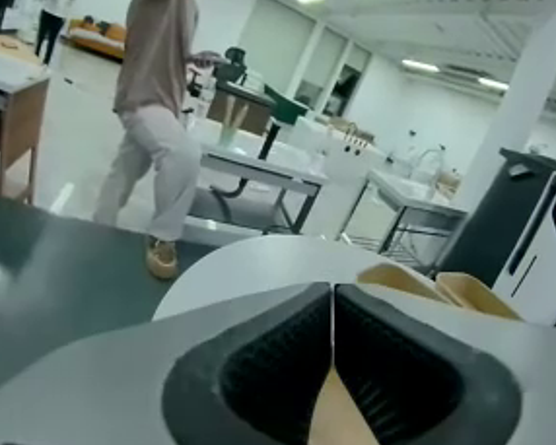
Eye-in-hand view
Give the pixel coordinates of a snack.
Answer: I don't see any snack in this image.
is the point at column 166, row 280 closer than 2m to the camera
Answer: yes
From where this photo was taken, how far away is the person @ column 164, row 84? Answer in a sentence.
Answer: The depth is 1.0m.
